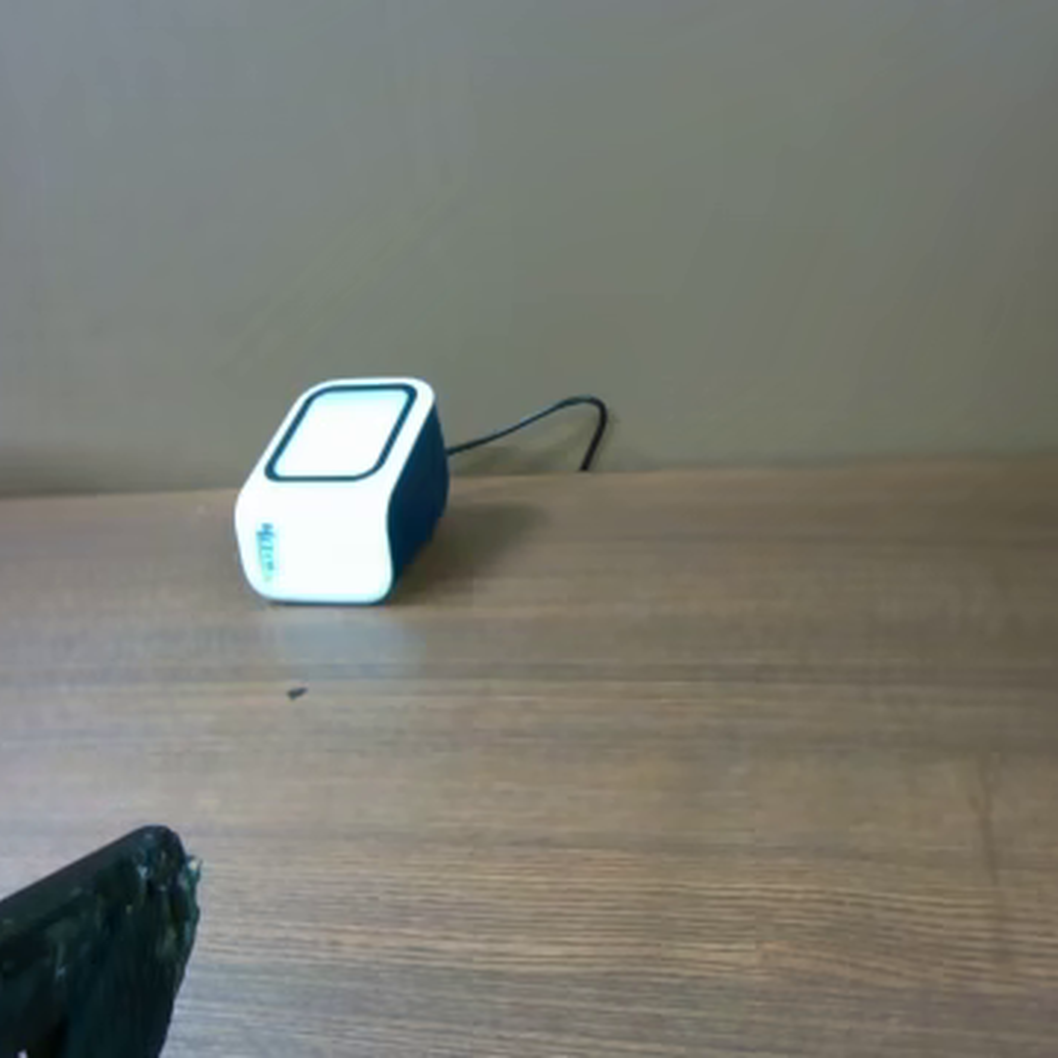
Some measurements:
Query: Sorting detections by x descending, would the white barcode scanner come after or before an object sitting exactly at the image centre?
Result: after
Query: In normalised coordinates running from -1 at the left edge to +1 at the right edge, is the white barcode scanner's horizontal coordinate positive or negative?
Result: negative
